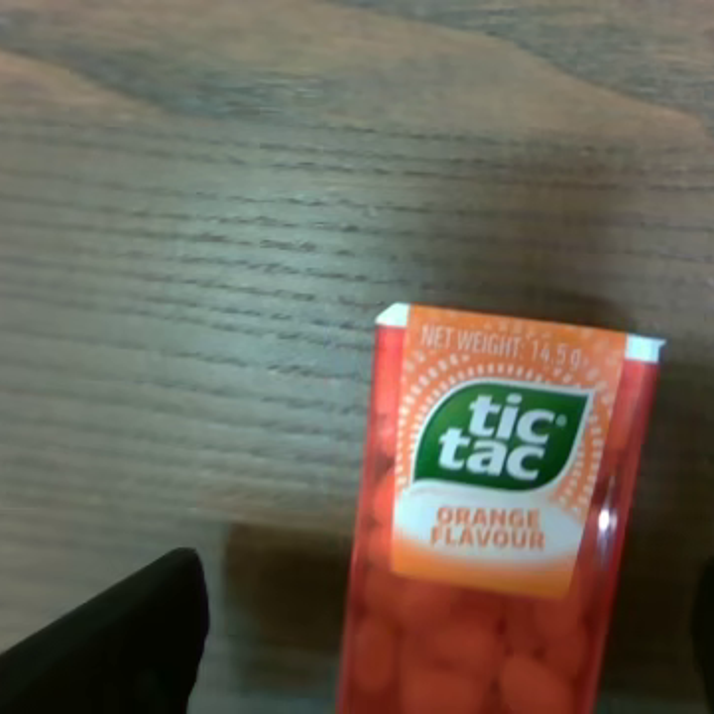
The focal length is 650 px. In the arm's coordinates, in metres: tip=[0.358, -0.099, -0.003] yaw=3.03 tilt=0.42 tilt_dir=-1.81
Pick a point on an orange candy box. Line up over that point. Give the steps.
Orange candy box: pixel (500, 496)
Where the gripper would land: (437, 596)
Gap right in the picture ~ 0.008 m
Gap up in the picture ~ 0.019 m
Picture right, in the arm's axes = (cos(yaw), sin(yaw)) = (cos(3.03), sin(3.03)) = (-0.994, 0.111)
Picture up, in the arm's axes = (-sin(yaw), cos(yaw)) = (-0.111, -0.994)
Move = gap right * picture right + gap up * picture up = 0.008 * (-0.994, 0.111) + 0.019 * (-0.111, -0.994) = (-0.010, -0.018) m
New position = tip + move = (0.358, -0.099) + (-0.010, -0.018) = (0.348, -0.117) m
Length of the move = sqrt((-0.010)**2 + (-0.018)**2) = 0.021 m
Lined up before moving (within 0.02 m)? 0.021 >= 0.02, so no
